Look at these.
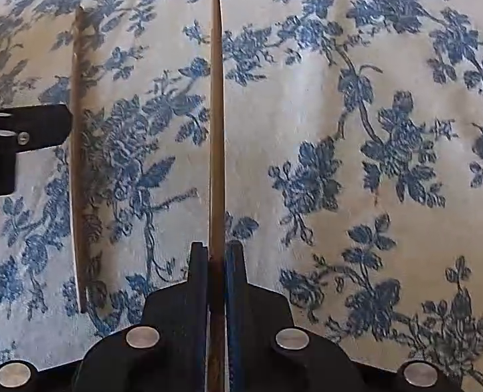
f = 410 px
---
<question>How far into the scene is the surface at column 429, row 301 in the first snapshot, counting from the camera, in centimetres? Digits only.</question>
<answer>13.9</answer>
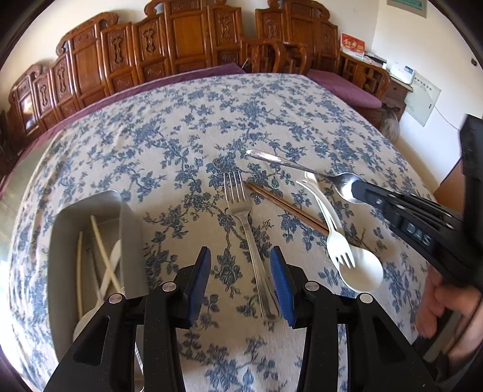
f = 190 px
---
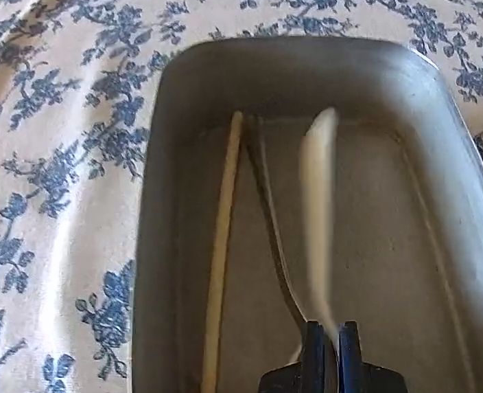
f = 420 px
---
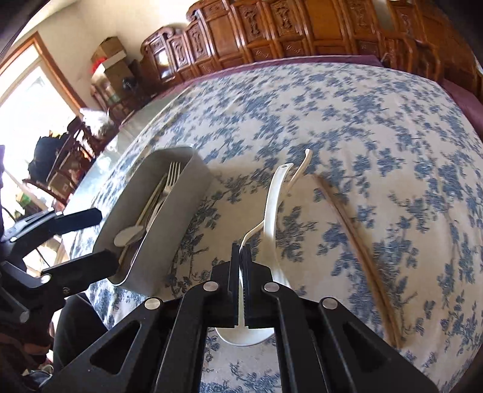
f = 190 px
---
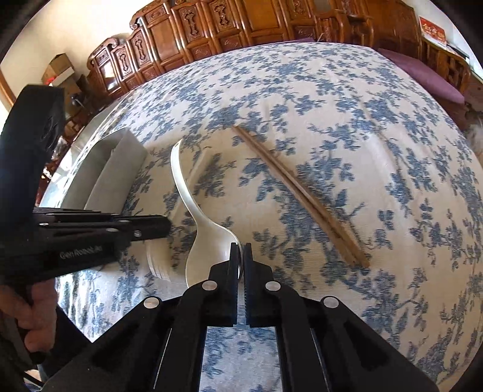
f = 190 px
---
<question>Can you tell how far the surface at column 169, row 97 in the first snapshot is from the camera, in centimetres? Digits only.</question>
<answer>19.9</answer>
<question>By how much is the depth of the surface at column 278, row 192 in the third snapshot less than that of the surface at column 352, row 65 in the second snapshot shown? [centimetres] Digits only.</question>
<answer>70.7</answer>
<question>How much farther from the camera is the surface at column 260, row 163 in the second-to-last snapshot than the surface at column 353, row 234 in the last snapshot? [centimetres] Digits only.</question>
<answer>13.0</answer>
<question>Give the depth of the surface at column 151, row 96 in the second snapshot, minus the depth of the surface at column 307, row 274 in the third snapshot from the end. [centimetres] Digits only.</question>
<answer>26.6</answer>
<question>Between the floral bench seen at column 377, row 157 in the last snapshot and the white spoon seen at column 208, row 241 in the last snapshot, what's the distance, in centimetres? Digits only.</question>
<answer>18.4</answer>
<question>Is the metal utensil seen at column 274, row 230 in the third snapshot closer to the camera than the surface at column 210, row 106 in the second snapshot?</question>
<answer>Yep.</answer>
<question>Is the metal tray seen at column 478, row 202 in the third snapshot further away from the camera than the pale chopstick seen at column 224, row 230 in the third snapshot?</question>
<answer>Nope.</answer>
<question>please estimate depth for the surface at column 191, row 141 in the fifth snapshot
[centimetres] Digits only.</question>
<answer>23.9</answer>
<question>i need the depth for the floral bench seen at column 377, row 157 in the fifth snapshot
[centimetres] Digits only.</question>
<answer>14.9</answer>
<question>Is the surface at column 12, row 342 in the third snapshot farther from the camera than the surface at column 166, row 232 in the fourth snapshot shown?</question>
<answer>Nope.</answer>
